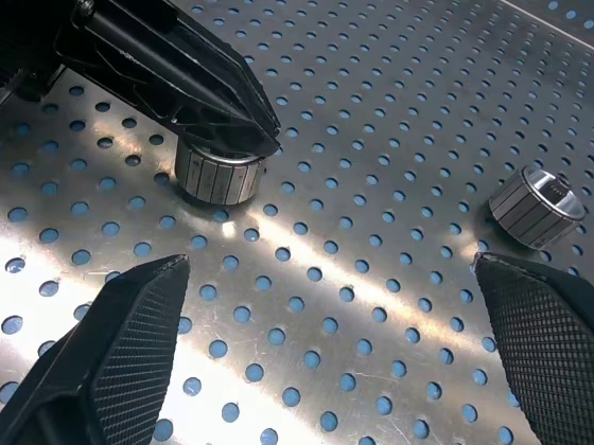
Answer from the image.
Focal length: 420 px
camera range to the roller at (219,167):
15.7 cm
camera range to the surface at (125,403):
6.5 cm
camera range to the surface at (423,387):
16.6 cm
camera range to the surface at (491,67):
31.0 cm
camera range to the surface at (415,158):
23.7 cm
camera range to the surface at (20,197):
16.1 cm
